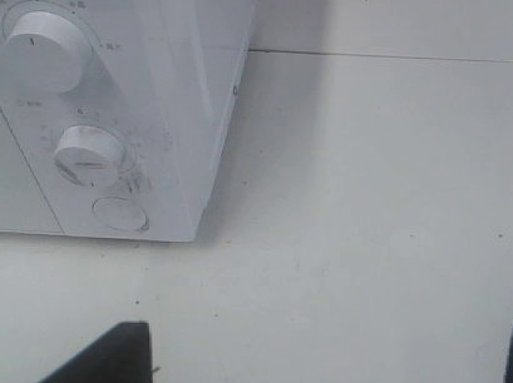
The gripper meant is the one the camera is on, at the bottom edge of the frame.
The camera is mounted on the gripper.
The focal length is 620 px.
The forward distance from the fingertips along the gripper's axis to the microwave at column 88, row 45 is 22 centimetres.
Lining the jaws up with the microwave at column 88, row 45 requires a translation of 12 centimetres left and 3 centimetres up.
